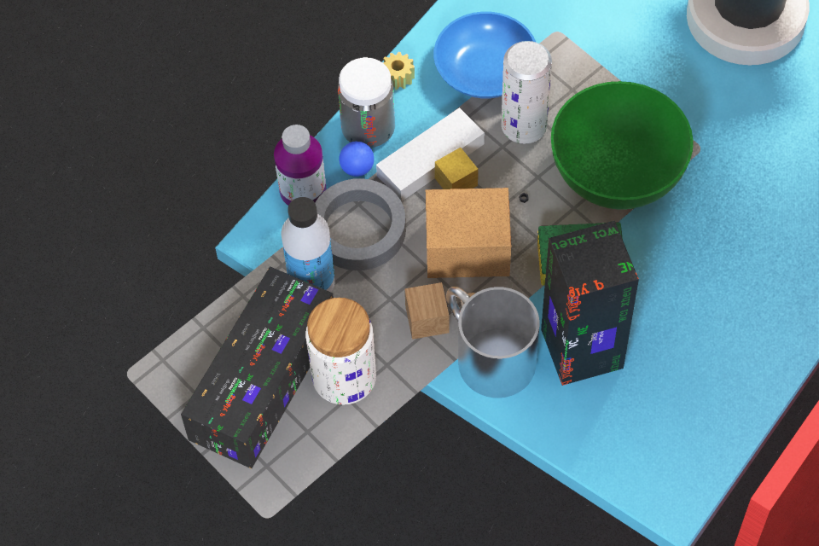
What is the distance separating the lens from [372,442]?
2.763m

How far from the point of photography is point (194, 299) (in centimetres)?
288.7

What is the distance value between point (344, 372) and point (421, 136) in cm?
34.4

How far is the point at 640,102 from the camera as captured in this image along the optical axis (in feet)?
7.058

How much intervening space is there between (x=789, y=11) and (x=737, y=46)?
8.1cm

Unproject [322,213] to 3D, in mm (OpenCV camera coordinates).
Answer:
(-97, -66, 2111)

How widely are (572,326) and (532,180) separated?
29.3 centimetres

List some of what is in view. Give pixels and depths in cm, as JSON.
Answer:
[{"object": "bottle", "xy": [308, 245], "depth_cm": 198.4}]

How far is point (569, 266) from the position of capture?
1.873 m

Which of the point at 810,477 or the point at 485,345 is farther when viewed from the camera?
the point at 485,345

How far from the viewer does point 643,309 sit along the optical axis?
6.794 feet

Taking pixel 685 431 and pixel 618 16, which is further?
pixel 618 16

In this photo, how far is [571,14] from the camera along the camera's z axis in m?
2.270

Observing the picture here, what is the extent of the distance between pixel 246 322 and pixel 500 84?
44.8cm

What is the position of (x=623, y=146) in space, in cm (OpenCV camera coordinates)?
(24.5, -14.5, 217.0)

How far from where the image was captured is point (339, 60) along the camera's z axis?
3101 mm

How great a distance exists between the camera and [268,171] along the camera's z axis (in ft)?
9.836

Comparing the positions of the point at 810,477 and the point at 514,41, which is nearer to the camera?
the point at 810,477
